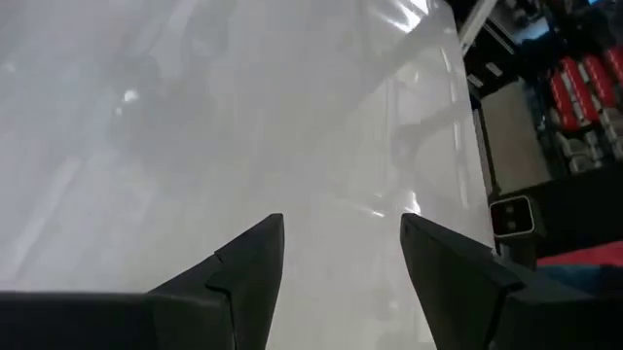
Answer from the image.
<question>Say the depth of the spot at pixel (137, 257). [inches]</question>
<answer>~6.4 in.</answer>
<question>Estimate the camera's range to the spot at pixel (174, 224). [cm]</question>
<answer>~17.7 cm.</answer>
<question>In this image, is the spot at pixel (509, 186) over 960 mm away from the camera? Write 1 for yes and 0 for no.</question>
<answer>1</answer>
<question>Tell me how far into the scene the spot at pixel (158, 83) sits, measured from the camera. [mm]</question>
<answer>~202 mm.</answer>
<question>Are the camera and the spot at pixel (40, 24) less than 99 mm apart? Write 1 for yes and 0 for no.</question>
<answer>0</answer>
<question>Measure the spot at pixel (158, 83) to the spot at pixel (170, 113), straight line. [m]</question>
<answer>~0.023 m.</answer>
